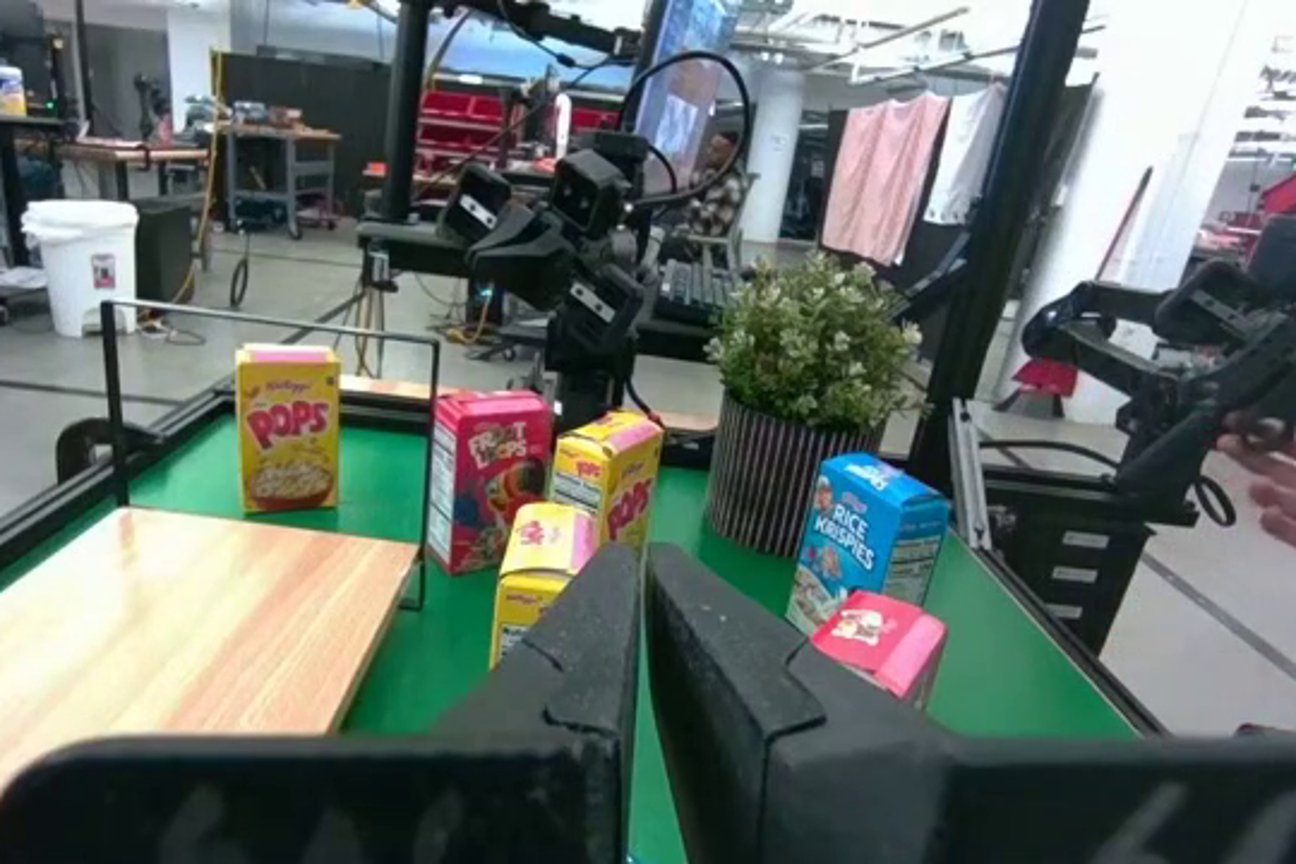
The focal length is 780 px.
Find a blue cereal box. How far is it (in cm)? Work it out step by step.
Location: (877, 526)
Opposite edges: (806, 537), (935, 566)
Size in pixels = √((935 − 806)² + (566 − 537)²) = 132 px
True size ≈ 8.0 cm
Depth = focal length × true size / size in pixels = 780 × 8.0 / 132 = 47.3 cm
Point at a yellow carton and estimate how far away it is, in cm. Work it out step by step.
Location: (284, 373)
Opposite edges: (288, 346), (288, 507)
Size in pixels = 507 − 346 = 161 px
True size ≈ 12.7 cm
Depth = focal length × true size / size in pixels = 780 × 12.7 / 161 = 61.5 cm
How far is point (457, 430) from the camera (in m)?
0.516
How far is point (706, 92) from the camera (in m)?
1.351
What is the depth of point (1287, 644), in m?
2.360
